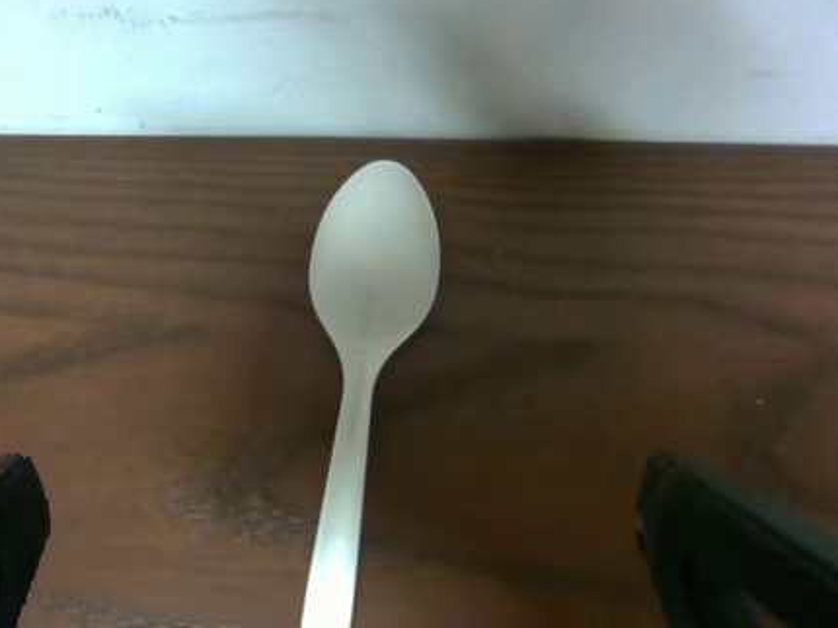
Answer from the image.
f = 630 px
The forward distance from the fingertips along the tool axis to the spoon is 4.2 inches.
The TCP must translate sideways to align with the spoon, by 0.5 inches right.
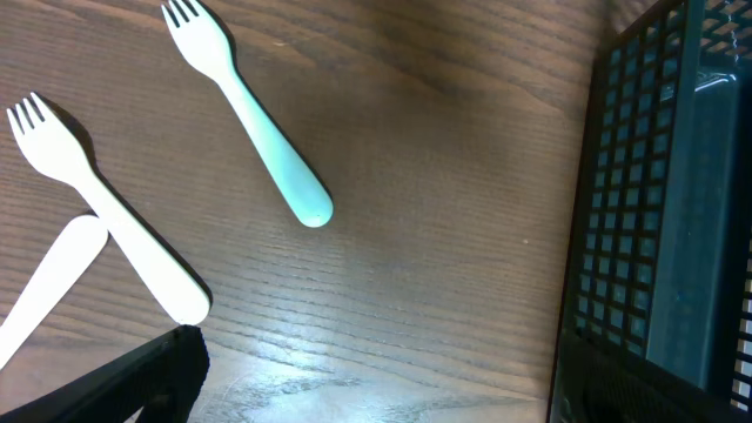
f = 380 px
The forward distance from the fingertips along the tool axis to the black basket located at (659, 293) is 2.3 inches.
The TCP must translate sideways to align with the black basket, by 4.7 inches right.
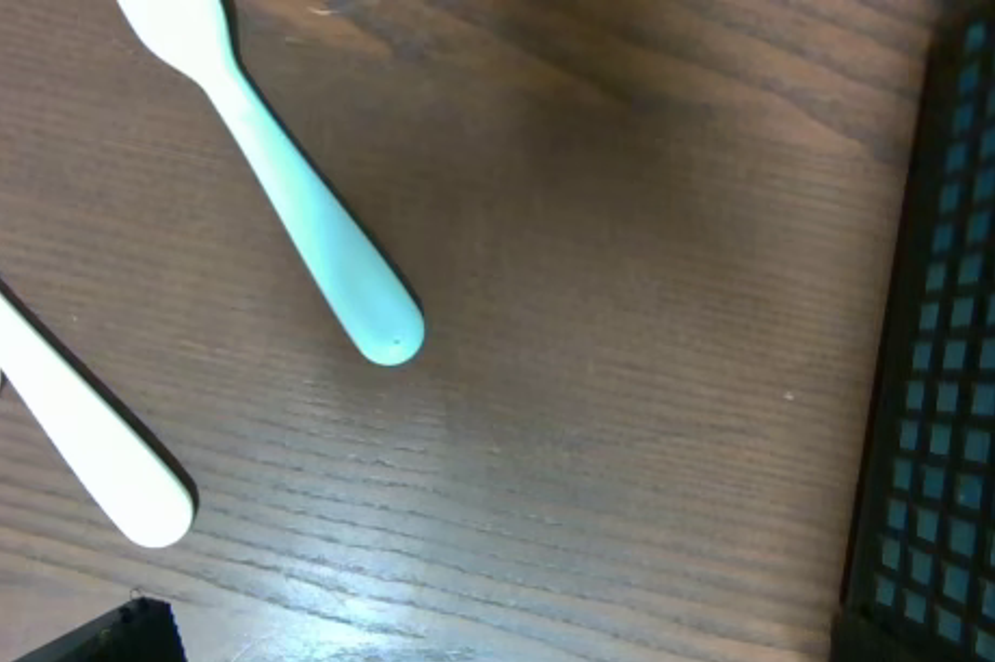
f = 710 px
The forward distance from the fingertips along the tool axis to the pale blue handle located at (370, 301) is 5.4 inches.
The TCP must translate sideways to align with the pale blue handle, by 1.5 inches left.
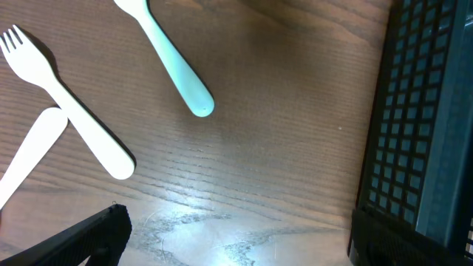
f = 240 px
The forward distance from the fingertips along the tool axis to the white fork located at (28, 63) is 5.3 inches.
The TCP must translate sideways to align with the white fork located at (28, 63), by 6.9 inches left.
